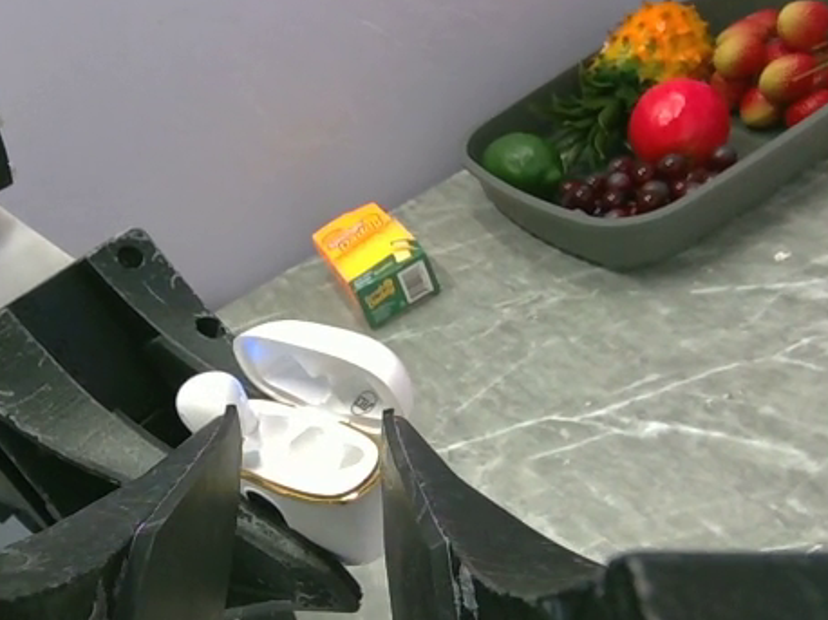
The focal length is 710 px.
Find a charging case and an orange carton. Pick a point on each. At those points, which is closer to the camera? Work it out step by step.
Charging case: at (329, 380), depth ~ 17.8 cm
Orange carton: at (369, 250), depth ~ 63.9 cm
Compare the depths: 17.8 < 63.9
Closer: charging case
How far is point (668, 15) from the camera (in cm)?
64.2
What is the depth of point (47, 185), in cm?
66.5
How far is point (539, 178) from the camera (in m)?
0.629
